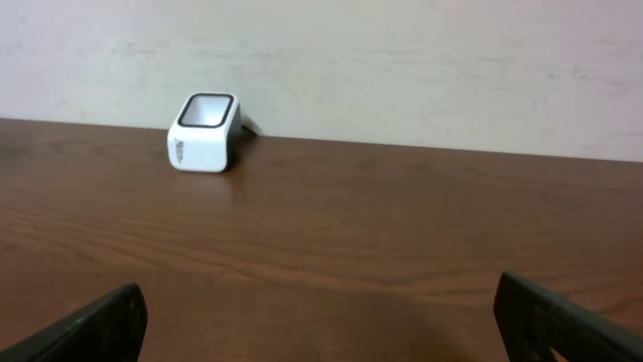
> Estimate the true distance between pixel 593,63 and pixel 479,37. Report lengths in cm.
16.8 centimetres
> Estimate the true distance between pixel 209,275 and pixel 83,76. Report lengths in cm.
52.1 centimetres
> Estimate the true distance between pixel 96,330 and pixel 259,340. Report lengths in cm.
21.9 centimetres
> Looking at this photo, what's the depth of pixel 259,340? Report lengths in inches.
10.6 inches
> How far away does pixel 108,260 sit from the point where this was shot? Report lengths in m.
0.343 metres
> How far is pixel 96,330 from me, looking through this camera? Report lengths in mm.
73 millimetres
